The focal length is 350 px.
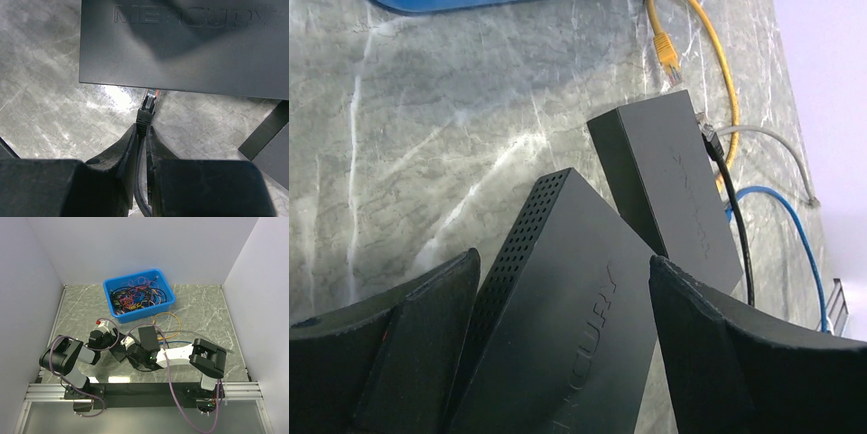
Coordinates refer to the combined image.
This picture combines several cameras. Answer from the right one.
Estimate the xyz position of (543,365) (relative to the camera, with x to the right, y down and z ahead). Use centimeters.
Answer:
(-1.3, 5.8, 13.9)

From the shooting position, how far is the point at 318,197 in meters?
0.12

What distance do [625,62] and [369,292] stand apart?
22.4 cm

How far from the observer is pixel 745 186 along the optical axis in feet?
1.31

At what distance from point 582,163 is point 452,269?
113 millimetres

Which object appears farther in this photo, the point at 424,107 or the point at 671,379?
the point at 424,107

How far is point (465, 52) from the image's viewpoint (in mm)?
166

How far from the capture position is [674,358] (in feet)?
0.37

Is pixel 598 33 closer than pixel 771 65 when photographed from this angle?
Yes

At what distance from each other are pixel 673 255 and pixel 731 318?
142 millimetres

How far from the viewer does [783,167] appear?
51.9 cm

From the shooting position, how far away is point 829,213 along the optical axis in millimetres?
655

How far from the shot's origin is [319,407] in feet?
0.20

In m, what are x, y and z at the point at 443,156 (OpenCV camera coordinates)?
(-0.057, -0.027, 0.151)

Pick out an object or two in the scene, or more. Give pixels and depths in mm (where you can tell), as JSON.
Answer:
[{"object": "black vented switch", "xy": [560, 317], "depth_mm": 149}, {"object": "loose yellow cable", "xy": [725, 70]}]

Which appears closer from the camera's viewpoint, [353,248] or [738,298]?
[353,248]

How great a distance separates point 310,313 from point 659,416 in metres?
0.21

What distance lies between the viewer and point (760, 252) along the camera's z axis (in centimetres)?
40.2
